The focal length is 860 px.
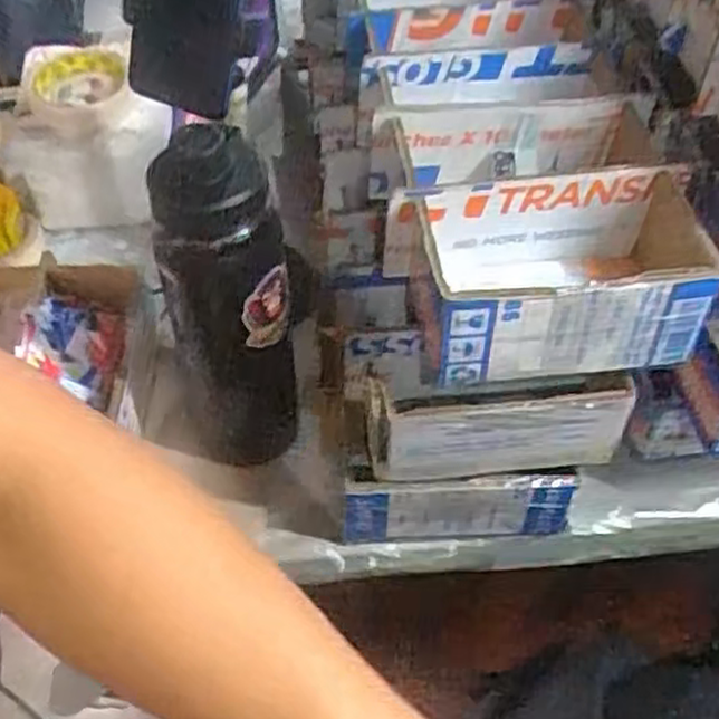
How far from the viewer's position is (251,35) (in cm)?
68.1

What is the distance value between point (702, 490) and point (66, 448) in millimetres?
493

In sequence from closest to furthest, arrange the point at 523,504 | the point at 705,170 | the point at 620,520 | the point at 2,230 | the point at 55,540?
1. the point at 55,540
2. the point at 705,170
3. the point at 523,504
4. the point at 620,520
5. the point at 2,230

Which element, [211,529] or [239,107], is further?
[239,107]

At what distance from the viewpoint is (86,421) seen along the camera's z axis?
0.320 metres

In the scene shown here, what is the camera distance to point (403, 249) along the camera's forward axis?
20.66 inches

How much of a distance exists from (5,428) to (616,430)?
1.193ft

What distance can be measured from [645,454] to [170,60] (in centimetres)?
51.9

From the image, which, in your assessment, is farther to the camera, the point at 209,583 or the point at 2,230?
the point at 2,230

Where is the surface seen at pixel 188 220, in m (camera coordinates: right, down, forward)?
(-0.095, -0.077, 0.473)

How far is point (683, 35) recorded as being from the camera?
21.79 inches

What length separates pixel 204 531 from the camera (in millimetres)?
322

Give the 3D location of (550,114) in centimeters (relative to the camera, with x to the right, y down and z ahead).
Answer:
(12.2, -15.6, 54.5)

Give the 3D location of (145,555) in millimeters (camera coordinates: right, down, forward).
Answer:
(-77, 71, 312)

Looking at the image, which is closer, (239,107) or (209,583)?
(209,583)

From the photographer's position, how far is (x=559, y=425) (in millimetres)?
516

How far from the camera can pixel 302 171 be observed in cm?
72.5

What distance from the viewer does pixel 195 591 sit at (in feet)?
1.041

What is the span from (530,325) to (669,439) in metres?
0.239

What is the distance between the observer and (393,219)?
1.655 feet

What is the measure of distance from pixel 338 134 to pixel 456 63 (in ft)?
0.426

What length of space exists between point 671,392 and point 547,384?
143 mm

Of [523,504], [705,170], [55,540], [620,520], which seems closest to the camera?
[55,540]
